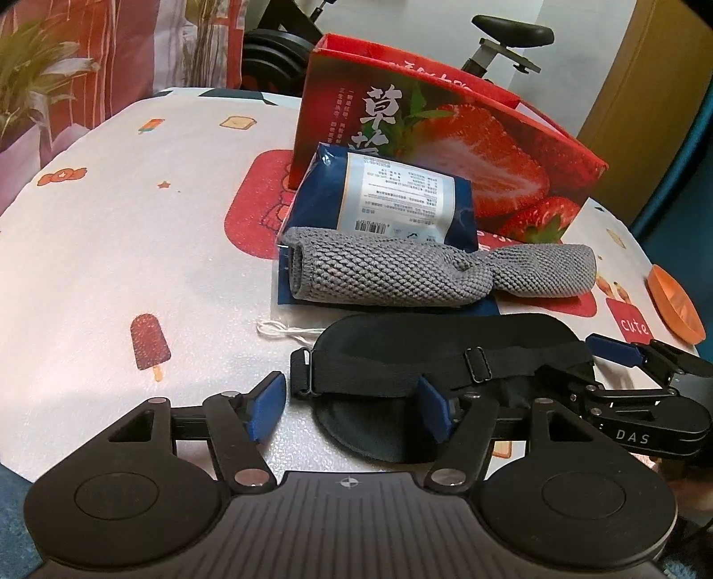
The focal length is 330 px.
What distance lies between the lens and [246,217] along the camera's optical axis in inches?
9.71

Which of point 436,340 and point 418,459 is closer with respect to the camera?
point 418,459

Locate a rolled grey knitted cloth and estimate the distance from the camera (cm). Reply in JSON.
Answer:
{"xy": [428, 272], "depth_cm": 19.9}

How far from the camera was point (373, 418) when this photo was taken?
15.0 cm

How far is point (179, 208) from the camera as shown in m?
0.23

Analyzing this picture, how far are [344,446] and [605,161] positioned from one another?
891 mm

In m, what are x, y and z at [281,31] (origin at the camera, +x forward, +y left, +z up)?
(0.692, 0.192, 0.755)

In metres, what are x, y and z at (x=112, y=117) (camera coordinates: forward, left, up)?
(0.326, 0.335, 0.258)

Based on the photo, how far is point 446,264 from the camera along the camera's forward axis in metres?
0.21

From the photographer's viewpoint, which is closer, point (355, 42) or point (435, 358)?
point (435, 358)

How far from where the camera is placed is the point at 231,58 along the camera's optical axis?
1.990ft

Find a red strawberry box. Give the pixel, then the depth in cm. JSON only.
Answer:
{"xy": [468, 147], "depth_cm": 24.9}

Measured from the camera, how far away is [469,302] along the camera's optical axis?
8.71 inches

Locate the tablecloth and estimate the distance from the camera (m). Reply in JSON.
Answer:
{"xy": [134, 245], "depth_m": 0.200}

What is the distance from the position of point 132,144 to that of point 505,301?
16.29 inches

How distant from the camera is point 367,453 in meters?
0.14

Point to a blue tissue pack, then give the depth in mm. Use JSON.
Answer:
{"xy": [383, 201], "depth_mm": 236}

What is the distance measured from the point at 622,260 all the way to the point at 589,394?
1.371ft

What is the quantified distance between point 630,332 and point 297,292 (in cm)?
37.4

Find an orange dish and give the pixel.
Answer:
(675, 303)

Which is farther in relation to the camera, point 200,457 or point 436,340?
point 436,340

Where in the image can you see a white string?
(285, 332)

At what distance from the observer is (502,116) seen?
0.734 ft
